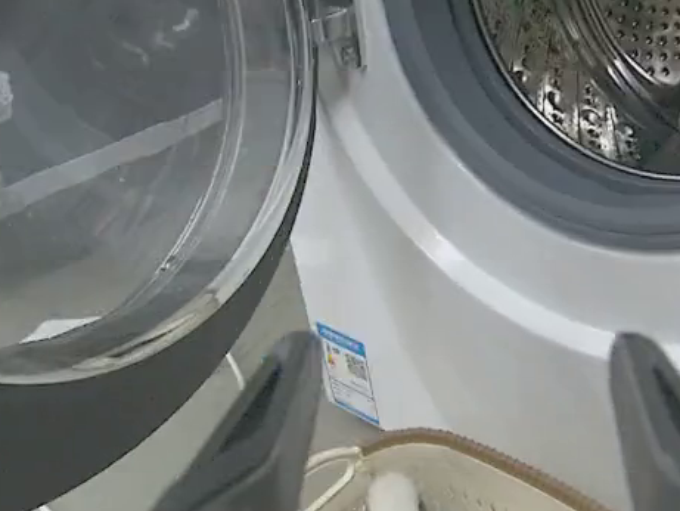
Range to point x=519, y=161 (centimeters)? 49.8 centimeters
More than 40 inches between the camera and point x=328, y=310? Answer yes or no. no
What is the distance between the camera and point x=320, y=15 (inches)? 20.9 inches
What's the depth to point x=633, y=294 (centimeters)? 45.4 centimeters
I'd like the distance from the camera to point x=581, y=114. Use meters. 0.726 meters
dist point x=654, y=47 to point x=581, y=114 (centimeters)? 10.2 centimeters
